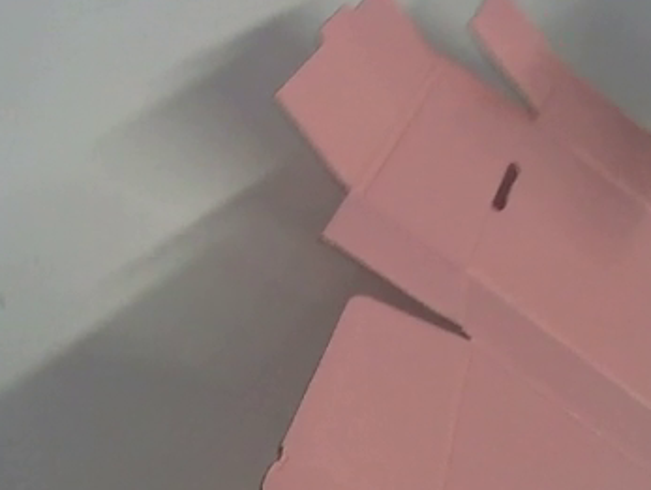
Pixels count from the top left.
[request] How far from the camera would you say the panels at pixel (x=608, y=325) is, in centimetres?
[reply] About 25.2 centimetres.
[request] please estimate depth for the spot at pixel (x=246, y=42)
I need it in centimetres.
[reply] About 31.1 centimetres.
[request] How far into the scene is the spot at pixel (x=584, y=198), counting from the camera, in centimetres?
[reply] About 28.2 centimetres.
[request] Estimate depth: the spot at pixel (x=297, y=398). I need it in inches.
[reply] About 9.3 inches.
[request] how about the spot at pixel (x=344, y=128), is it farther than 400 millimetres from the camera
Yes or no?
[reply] No.
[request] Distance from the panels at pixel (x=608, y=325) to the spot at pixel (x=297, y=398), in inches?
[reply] About 4.4 inches.
